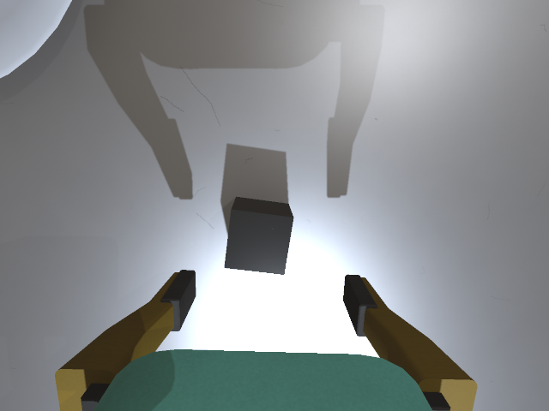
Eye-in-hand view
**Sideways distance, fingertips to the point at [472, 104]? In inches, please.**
right 5 in

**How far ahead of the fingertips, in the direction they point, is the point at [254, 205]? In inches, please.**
1 in

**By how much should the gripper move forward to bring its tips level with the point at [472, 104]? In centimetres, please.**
5 cm

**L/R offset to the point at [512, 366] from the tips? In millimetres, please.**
right 171 mm

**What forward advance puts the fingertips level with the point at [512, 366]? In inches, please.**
2 in

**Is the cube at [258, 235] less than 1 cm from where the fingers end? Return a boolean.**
false

